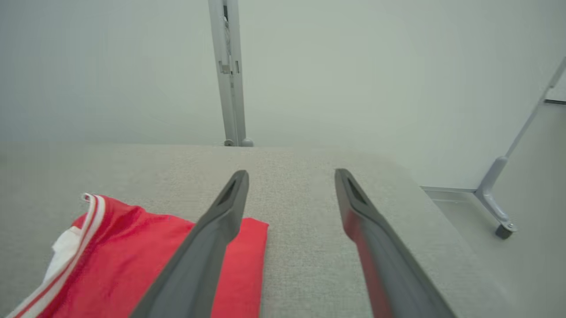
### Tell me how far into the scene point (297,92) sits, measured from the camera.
About 699 millimetres.

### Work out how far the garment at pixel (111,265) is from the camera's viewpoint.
About 208 millimetres.

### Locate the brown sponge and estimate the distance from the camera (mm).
Not visible.

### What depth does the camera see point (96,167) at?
About 391 millimetres.

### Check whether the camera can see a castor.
Yes.

